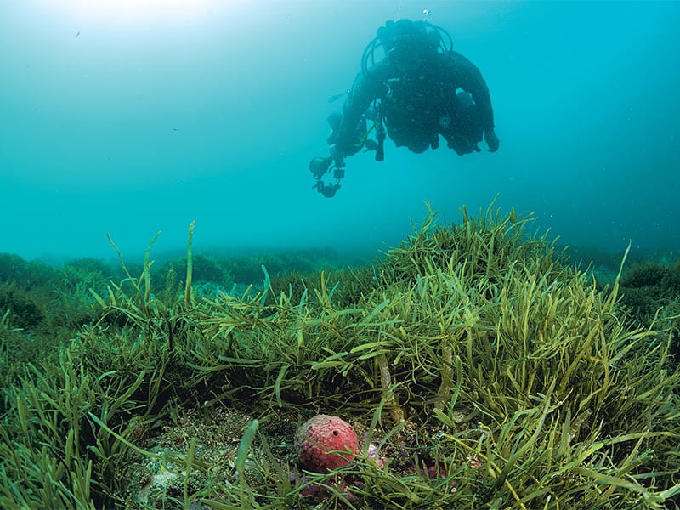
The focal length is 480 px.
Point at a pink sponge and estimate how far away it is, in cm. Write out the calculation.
Location: (325, 442)
Edge pixels: (295, 447), (357, 439)
Span in the image = √((357 - 295)² + (447 - 439)²) = 63 px
Real span ≈ 7.9 cm
Distance = focal length · real span / span in the image = 480 · 7.9 / 63 = 60.2 cm
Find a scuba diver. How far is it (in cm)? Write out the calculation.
Location: (408, 101)
Edge pixels: (309, 162), (473, 64)
Span in the image = √((473 - 309)² + (162 - 64)²) = 191 px
Real span ≈ 92.6 cm
Distance = focal length · real span / span in the image = 480 · 92.6 / 191 = 232.7 cm
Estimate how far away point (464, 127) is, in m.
2.32
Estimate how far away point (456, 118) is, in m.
2.31
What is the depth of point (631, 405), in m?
0.63
